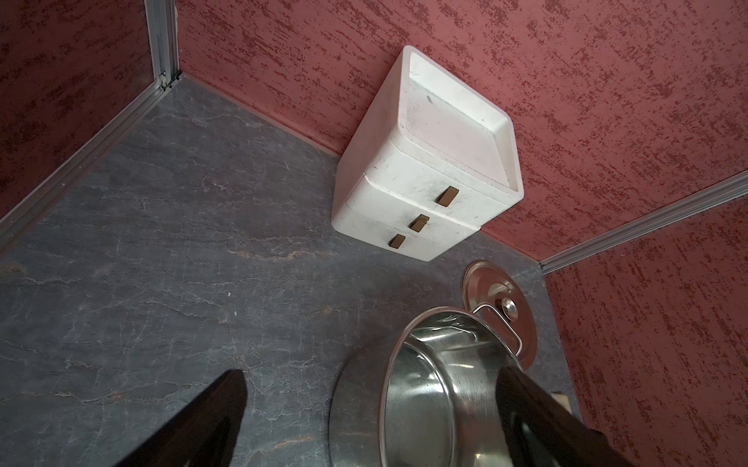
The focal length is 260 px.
Sideways, where's the pot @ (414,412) compared to the fingertips? No need to be exact. Answer: 7 cm to the right
how much do we shift the wrist sideways to center the fingers on the white three-drawer box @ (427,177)
No need to be exact. Answer: 9 cm to the right
how far forward along the gripper's axis is the white three-drawer box relative to the finger tips
No need to be exact. Answer: approximately 34 cm
Question for the scene: gripper goes 10 cm ahead in its facing direction — is the pot still beyond it? (Y/N) Answer: Y
